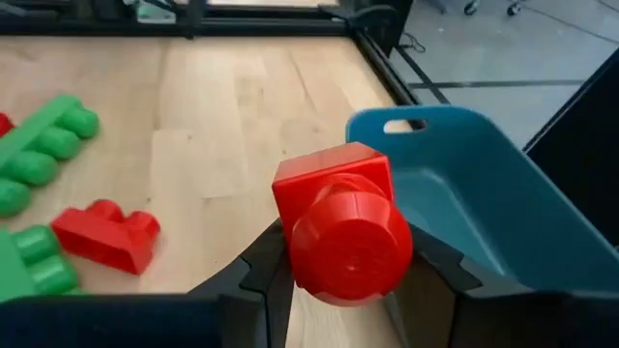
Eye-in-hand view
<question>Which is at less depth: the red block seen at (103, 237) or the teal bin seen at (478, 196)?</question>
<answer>The nearer one is the red block.</answer>
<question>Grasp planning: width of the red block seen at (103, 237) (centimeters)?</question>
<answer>4.5 centimeters wide.</answer>
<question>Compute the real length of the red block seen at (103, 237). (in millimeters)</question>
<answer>About 67 millimeters.</answer>
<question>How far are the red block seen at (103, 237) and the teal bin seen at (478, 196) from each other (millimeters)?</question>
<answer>Somewhere around 317 millimeters.</answer>
